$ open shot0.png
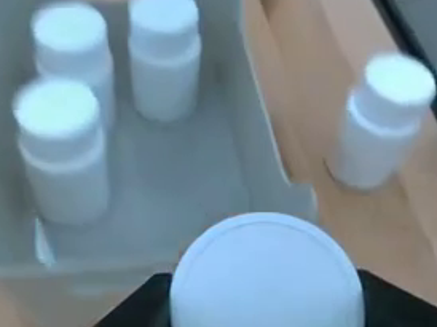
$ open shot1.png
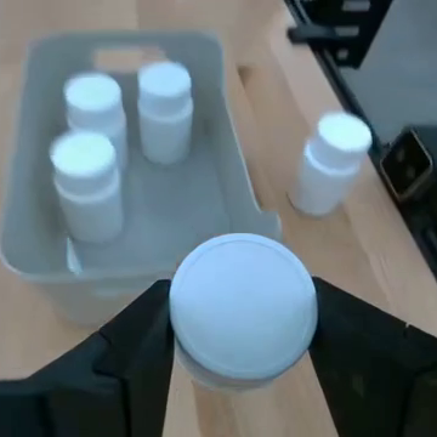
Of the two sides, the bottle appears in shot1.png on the right.
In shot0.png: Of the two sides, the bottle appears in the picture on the right.
